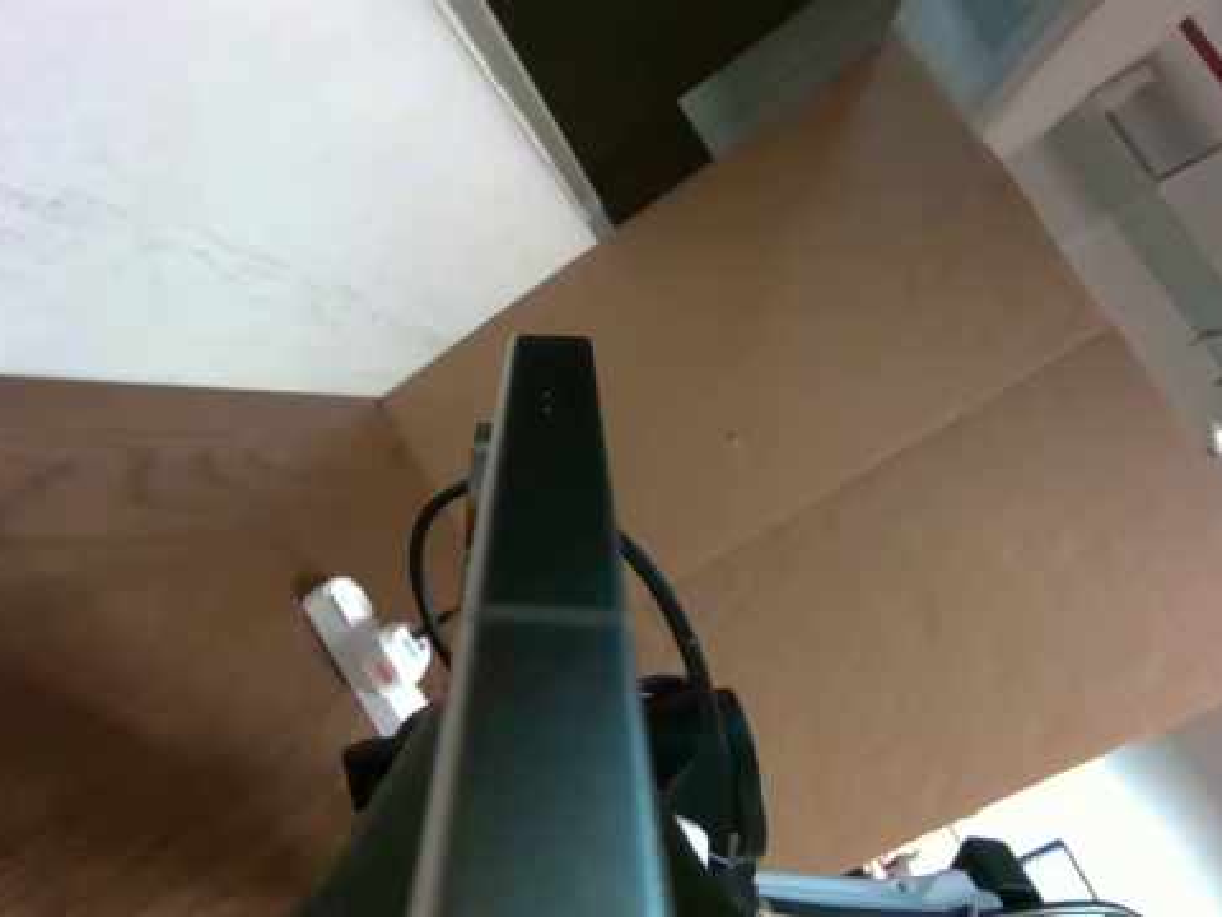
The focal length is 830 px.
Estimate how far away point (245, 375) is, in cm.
77.8
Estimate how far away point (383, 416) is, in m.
1.103
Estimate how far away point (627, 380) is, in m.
1.026
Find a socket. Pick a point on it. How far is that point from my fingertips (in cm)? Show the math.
Where the fingertips would meet: pixel (511, 752), depth ≈ 9.5 cm
Socket: pixel (367, 653), depth ≈ 66.1 cm
Forward = object depth - fingertip depth = 66.1 - 9.5 = 56.6 cm
Right of the fingertips ≈ -12.0 cm
Down from the fingertips ≈ 12.1 cm
Straight-line distance = sqrt(forward^2 + right^2 + down^2) = sqrt(56.6^2 + (-12.0)^2 + 12.1^2) = 59.1 cm
